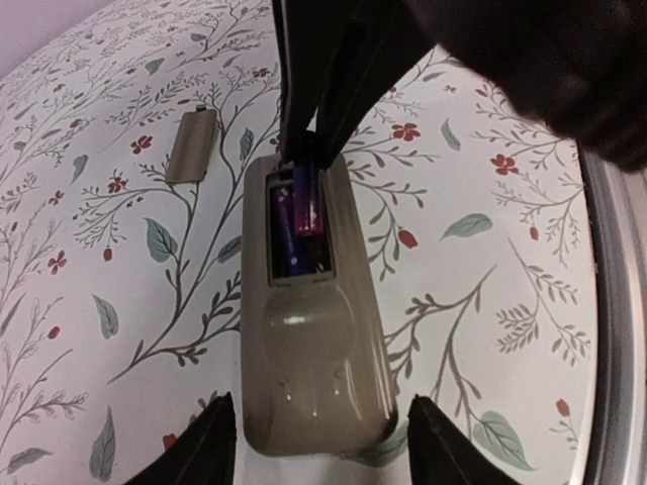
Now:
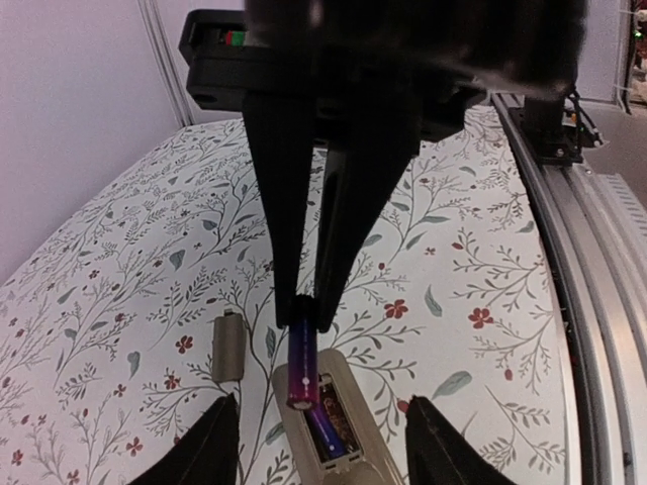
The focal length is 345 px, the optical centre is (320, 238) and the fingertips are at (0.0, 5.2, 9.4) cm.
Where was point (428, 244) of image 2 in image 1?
[448, 82]
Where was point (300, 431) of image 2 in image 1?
[259, 241]
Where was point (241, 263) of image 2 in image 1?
[226, 68]
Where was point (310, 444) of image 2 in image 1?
[266, 255]
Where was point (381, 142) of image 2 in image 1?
out of view
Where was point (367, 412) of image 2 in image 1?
[358, 237]
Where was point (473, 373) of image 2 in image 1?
[494, 220]
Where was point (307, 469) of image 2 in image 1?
[256, 288]
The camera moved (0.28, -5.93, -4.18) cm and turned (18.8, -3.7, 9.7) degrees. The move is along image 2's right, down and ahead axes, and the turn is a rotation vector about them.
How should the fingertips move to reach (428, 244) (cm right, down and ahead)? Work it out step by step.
In image 1: (448, 82)
Lens distortion: too large to triangulate
Depth by eye ≈ 29.6 cm
Right of the camera ≈ 9.5 cm
Down from the camera ≈ 0.5 cm
Offset = (right, down, depth) - fingertips = (9.5, 0.5, 29.6) - (0.0, 5.2, 9.4) = (9.5, -4.7, 20.2) cm
Between the fingers? no
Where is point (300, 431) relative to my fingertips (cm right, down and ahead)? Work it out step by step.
In image 1: (259, 241)
Lens distortion: too large to triangulate
Depth by eye ≈ 16.9 cm
Right of the camera ≈ -1.1 cm
Down from the camera ≈ 10.6 cm
Offset = (right, down, depth) - fingertips = (-1.1, 10.6, 16.9) - (0.0, 5.2, 9.4) = (-1.1, 5.4, 7.5) cm
Between the fingers? no
